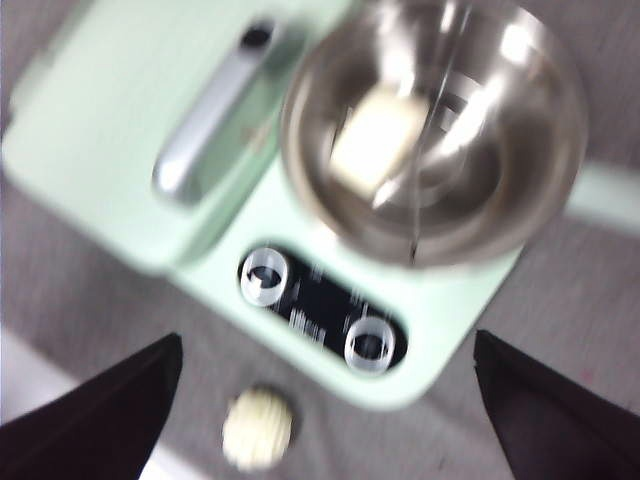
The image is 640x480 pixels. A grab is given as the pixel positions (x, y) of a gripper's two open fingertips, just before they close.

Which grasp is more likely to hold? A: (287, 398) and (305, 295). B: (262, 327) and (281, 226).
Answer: B

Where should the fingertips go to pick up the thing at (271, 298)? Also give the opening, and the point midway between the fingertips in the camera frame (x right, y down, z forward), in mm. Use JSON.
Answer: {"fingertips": [[267, 233], [276, 317]], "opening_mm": 60, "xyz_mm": [-40, 26, 318]}

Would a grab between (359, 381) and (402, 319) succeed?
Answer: Yes

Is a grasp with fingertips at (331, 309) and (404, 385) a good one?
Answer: Yes

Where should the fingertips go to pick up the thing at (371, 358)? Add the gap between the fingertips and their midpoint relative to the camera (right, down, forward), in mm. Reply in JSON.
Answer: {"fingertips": [[331, 339], [409, 346]], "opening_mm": 53, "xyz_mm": [29, 71, 308]}

